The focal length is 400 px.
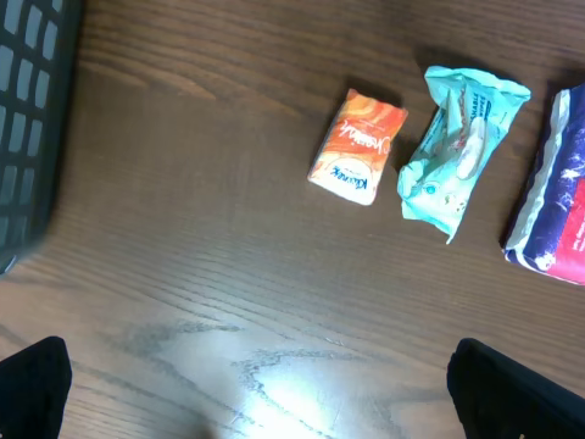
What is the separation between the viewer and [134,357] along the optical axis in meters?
0.33

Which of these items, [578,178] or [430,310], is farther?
[430,310]

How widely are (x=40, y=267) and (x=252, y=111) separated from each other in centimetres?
22.9

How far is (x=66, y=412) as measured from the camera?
330 millimetres

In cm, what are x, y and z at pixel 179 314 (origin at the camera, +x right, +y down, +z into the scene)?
(-9.6, 8.0, 32.8)

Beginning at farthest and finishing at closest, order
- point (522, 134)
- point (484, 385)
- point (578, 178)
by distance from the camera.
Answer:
1. point (522, 134)
2. point (578, 178)
3. point (484, 385)

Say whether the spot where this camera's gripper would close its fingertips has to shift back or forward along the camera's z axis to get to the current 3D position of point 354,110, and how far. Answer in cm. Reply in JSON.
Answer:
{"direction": "forward", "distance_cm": 19.6}

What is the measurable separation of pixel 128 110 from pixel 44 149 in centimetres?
7.5

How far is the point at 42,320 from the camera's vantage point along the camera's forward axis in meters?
0.33

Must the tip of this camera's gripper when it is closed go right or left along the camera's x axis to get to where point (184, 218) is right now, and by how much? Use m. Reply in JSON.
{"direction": "left", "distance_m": 0.081}

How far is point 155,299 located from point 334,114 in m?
0.21

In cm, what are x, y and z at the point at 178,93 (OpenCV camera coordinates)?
(-9.6, -10.6, 32.5)

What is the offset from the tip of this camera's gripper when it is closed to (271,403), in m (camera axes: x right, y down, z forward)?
(-0.009, 0.119, 0.233)

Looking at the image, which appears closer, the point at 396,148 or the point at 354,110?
the point at 354,110

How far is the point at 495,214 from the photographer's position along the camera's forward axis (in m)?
0.32

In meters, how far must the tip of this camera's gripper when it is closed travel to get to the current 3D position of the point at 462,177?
0.23

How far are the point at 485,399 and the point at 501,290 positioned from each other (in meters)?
0.27

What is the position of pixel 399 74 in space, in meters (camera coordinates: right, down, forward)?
(0.084, -0.115, 0.323)

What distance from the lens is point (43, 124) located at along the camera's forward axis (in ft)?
0.91

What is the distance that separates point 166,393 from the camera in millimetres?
329

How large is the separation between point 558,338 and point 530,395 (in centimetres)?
30.9

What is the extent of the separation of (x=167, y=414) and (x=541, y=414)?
0.33 meters

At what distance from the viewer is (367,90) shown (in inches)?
12.74

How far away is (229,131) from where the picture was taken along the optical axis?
32.5 centimetres

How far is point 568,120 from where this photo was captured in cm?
28.2

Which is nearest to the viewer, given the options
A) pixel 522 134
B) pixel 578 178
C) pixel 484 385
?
pixel 484 385

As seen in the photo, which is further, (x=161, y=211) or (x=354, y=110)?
(x=161, y=211)
